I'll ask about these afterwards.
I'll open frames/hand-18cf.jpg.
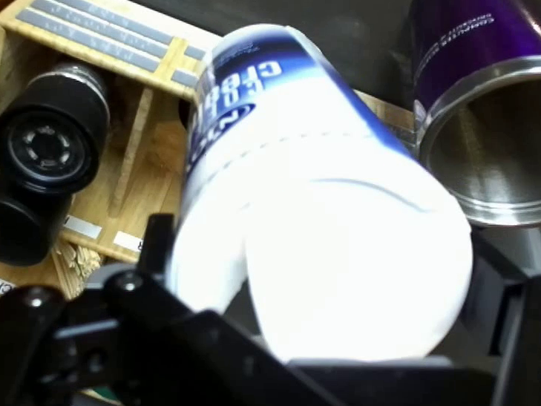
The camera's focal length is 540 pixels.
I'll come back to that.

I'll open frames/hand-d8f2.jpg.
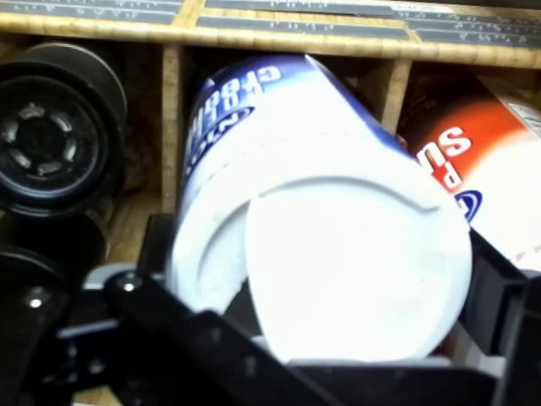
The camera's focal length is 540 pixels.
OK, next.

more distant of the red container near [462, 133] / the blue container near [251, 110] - the red container
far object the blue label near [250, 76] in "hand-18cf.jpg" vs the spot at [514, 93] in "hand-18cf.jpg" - the spot at [514, 93] in "hand-18cf.jpg"
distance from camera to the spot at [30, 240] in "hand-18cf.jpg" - 32 cm
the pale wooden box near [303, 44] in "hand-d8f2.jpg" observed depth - 23 cm
